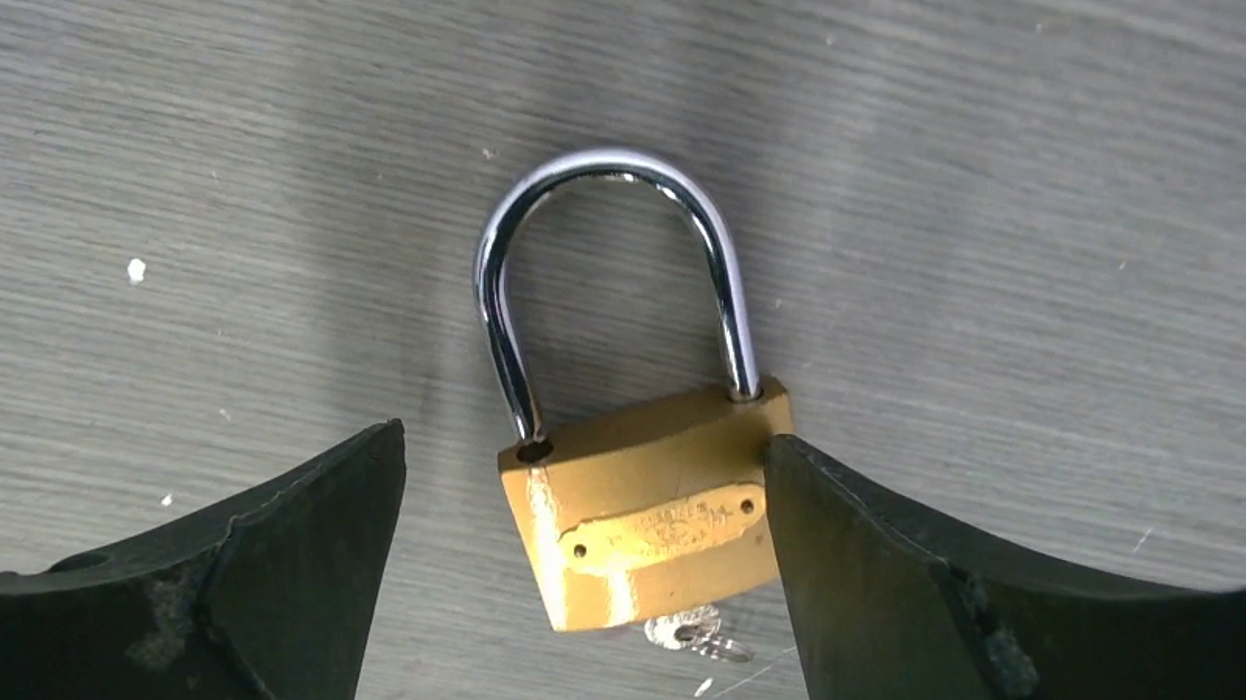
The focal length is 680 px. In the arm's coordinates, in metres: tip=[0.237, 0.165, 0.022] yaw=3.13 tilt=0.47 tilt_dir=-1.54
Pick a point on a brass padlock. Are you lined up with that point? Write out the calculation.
Brass padlock: pixel (633, 487)
Where the gripper would land: (576, 437)
Offset right in the image ≈ 0.013 m
Offset up in the image ≈ -0.010 m
Image right, in the arm's axes = (cos(yaw), sin(yaw)) = (cos(3.13), sin(3.13)) = (-1.000, 0.012)
Image up, in the arm's axes = (-sin(yaw), cos(yaw)) = (-0.012, -1.000)
Move = offset right × image right + offset up × image up = 0.013 × (-1.000, 0.012) + (-0.010) × (-0.012, -1.000) = (-0.013, 0.010) m
Target = tip + move = (0.237, 0.165) + (-0.013, 0.010) = (0.224, 0.175) m
Distance to move = √((-0.013)² + 0.010²) = 0.016 m
Lined up (within 0.02 m)? 0.016 < 0.02, so yes
